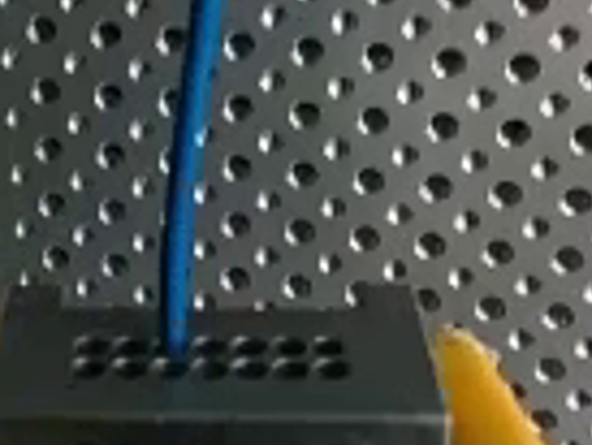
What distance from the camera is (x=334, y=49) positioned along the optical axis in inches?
14.74

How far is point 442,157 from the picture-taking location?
38.7 centimetres

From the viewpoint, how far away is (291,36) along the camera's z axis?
374 mm

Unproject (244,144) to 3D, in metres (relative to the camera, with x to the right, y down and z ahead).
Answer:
(-0.016, -0.024, 0.394)

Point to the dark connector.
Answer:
[209,390]

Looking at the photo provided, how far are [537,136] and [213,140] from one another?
0.314 ft

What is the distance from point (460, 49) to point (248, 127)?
6.7 cm

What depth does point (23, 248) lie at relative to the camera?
42.4 centimetres

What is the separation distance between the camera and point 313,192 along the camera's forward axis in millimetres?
398

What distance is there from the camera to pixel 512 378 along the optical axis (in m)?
0.423

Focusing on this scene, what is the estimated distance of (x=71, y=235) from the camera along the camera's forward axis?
41.9 centimetres

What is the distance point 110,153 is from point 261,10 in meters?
0.071

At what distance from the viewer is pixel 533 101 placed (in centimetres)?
37.4

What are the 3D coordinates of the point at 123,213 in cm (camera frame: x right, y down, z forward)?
(-5.5, -0.3, 41.2)

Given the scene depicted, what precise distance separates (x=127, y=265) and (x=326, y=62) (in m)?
0.100
